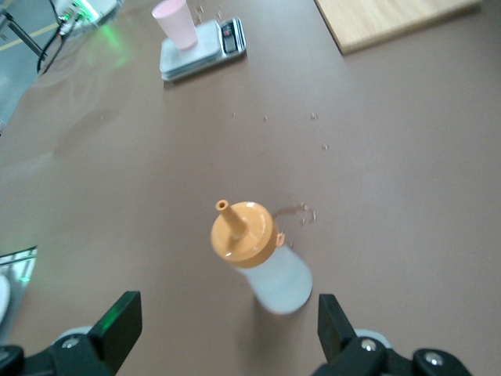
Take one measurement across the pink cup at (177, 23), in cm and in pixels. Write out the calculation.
True span ≈ 6.5 cm
Opposite edges: (163, 29), (192, 19)
Apparent span = √((192 − 163)² + (29 − 19)²) = 31 px
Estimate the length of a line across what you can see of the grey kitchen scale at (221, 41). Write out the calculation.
True span ≈ 20.1 cm
Opposite edges: (159, 63), (242, 32)
Apparent span = √((242 − 159)² + (63 − 32)²) = 89 px
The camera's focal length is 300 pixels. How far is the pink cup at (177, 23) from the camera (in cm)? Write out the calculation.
Depth = focal length × true span / apparent span = 300 × 6.5 / 31 = 62.9 cm
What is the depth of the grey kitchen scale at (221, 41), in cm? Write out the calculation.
Depth = focal length × true span / apparent span = 300 × 20.1 / 89 = 67.8 cm
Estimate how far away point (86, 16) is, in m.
1.04
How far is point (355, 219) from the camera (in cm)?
38.7
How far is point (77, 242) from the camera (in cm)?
51.8
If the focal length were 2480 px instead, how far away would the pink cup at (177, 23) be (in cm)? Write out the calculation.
Depth = focal length × true span / apparent span = 2480 × 6.5 / 31 = 520.0 cm
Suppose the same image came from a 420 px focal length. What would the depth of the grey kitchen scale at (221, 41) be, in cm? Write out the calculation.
Depth = focal length × true span / apparent span = 420 × 20.1 / 89 = 94.9 cm
